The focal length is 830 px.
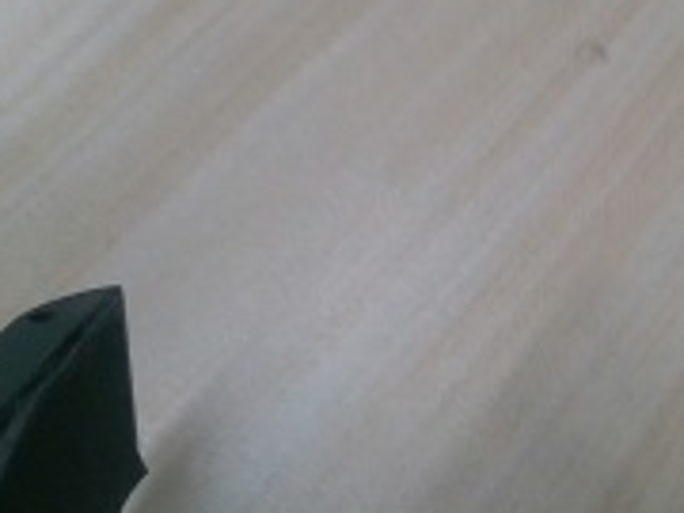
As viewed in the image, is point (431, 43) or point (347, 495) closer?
point (347, 495)

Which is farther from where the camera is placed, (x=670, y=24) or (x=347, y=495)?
(x=670, y=24)

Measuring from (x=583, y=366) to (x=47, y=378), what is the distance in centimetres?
8.2

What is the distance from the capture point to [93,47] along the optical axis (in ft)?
0.496

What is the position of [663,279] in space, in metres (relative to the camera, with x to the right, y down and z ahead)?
(0.052, 0.004, 0.132)

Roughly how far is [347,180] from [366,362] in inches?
1.28

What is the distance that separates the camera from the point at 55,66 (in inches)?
5.86

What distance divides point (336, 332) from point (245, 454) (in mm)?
23

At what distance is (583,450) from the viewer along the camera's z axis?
0.119 m

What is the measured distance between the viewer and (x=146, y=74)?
0.149m

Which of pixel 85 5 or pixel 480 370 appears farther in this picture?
pixel 85 5

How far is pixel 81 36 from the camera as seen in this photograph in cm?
15.2

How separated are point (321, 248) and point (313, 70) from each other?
0.037m

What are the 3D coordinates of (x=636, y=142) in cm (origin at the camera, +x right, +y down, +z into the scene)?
(5.2, -2.0, 14.5)

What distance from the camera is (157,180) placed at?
139mm

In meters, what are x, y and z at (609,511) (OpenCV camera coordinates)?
(0.038, 0.036, 0.115)

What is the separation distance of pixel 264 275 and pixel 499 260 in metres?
0.038

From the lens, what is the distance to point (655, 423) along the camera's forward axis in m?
0.121

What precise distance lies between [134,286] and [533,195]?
0.067m

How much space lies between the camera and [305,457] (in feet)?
0.386

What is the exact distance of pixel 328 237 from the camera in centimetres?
13.4
